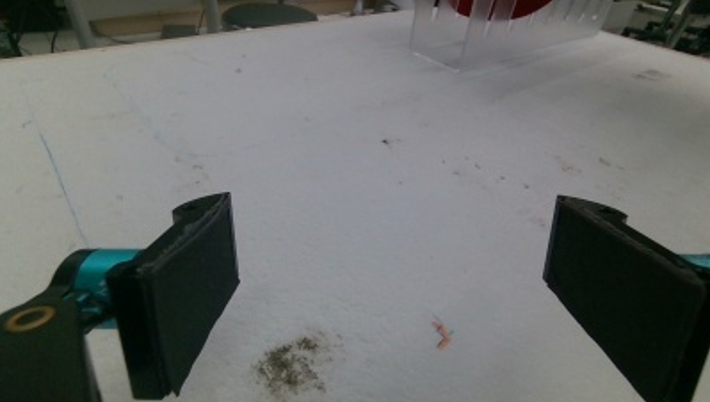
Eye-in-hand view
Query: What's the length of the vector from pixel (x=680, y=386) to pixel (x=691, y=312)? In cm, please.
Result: 1.4 centimeters
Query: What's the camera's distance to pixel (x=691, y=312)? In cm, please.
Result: 6.0 centimeters
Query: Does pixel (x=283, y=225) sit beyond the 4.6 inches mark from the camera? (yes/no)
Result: yes
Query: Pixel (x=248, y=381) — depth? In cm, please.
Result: 12.6 centimeters
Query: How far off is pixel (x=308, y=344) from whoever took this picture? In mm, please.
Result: 138 millimeters
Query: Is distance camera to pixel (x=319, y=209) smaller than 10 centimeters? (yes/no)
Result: no
